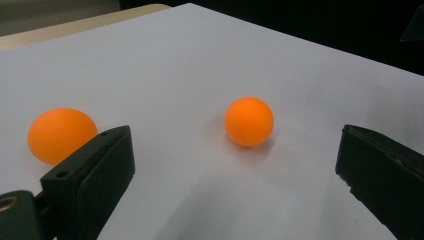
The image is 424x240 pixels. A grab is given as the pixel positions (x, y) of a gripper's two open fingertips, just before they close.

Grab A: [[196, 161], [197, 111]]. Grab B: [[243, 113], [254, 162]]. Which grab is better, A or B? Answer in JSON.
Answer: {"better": "B", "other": "misses"}

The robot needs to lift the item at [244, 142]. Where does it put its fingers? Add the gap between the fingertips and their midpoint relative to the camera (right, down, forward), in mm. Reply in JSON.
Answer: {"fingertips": [[202, 126], [288, 142]], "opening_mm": 73, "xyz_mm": [28, 12, 183]}

